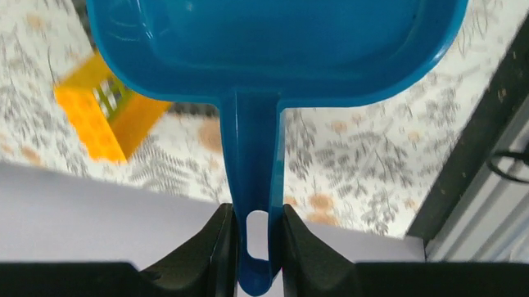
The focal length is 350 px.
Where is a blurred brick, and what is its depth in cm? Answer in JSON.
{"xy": [100, 114], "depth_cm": 23.2}
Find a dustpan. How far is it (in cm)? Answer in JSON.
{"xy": [276, 20], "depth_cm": 12.2}
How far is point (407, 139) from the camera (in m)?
0.322
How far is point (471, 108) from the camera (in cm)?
28.3
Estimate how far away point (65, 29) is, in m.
0.321
